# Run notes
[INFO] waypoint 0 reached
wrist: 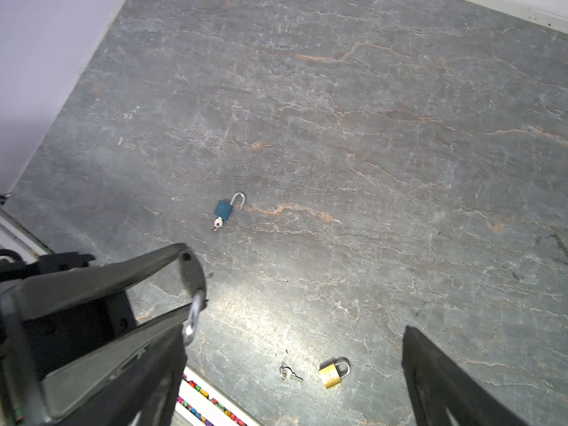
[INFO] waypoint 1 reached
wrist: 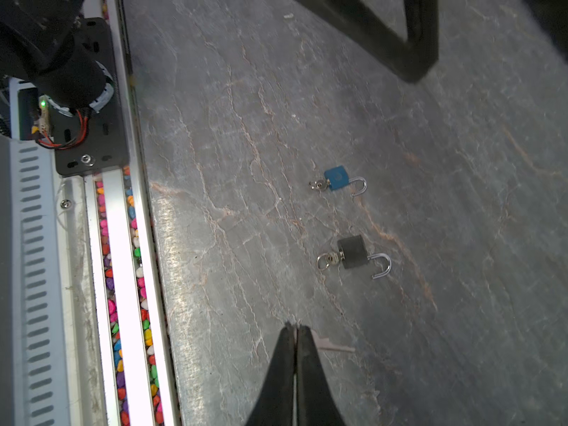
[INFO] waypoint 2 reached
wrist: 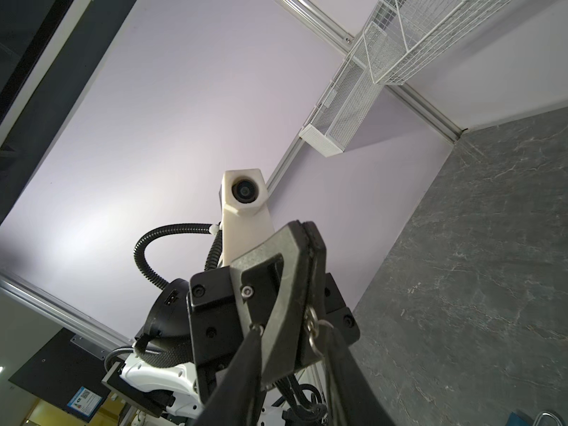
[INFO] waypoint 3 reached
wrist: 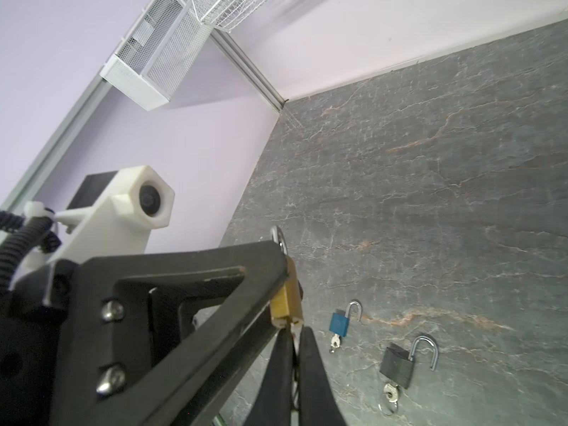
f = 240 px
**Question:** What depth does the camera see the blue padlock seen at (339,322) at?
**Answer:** 13.7 inches

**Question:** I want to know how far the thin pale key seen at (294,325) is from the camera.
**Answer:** 3.7 inches

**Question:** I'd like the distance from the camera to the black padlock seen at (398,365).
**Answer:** 11.0 inches

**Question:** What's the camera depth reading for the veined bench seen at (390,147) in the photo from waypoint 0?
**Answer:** 14.6 inches

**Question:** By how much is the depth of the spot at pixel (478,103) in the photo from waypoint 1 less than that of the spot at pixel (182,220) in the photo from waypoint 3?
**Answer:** 11.3 inches

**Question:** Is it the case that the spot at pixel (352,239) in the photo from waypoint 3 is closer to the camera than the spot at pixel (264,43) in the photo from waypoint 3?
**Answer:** Yep

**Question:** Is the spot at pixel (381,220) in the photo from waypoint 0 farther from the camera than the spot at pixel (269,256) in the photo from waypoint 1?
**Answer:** Yep

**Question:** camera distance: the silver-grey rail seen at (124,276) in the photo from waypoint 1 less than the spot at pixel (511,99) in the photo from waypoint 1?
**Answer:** Yep

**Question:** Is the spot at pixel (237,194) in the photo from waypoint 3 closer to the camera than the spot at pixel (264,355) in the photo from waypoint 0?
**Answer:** Nope

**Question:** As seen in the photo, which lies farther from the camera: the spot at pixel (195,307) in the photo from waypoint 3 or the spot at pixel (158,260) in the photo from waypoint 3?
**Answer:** The spot at pixel (195,307) in the photo from waypoint 3

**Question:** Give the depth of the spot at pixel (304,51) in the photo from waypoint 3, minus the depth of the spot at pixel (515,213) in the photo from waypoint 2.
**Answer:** 7.6 inches

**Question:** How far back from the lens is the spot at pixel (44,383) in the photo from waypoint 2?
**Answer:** 27.5 inches

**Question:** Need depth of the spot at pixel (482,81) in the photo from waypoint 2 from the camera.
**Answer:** 20.5 inches

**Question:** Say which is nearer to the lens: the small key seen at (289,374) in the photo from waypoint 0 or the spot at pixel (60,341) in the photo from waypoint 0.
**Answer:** The spot at pixel (60,341) in the photo from waypoint 0

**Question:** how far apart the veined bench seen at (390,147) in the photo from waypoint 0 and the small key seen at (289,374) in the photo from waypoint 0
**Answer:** 14.1 inches

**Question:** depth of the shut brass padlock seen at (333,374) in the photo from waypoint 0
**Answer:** 13.4 inches

